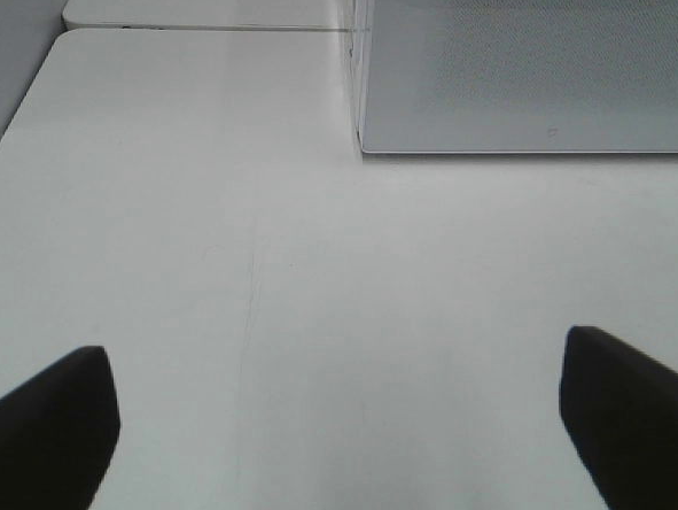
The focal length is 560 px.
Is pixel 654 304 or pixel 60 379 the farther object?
pixel 654 304

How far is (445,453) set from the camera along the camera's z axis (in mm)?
366

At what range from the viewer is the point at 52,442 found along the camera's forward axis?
98mm

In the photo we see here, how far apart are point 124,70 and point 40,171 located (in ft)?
0.592

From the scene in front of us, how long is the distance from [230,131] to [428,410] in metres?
0.349

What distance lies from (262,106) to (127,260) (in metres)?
0.237

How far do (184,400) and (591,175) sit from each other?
0.415 meters

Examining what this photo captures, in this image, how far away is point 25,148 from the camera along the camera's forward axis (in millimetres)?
556

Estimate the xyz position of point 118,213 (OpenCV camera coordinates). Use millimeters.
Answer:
(-194, -37, 501)

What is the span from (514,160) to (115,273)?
379 millimetres

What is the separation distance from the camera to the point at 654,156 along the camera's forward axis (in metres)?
0.556

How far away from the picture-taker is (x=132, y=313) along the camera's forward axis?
43.1 cm

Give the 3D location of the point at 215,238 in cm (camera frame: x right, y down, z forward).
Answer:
(-10.5, -1.4, 48.2)

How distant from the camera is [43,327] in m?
0.421

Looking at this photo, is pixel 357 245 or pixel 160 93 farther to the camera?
pixel 160 93

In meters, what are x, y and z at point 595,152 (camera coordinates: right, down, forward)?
(0.245, -0.098, 0.541)

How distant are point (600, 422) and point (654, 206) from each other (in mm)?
475

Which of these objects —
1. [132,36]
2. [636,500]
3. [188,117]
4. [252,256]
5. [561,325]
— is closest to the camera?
[636,500]

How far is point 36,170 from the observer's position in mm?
536

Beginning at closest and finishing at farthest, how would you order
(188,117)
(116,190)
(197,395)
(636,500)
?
(636,500) → (197,395) → (116,190) → (188,117)

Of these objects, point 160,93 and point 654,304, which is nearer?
point 654,304

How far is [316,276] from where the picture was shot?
0.457 meters

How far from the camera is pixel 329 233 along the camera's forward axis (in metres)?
0.489
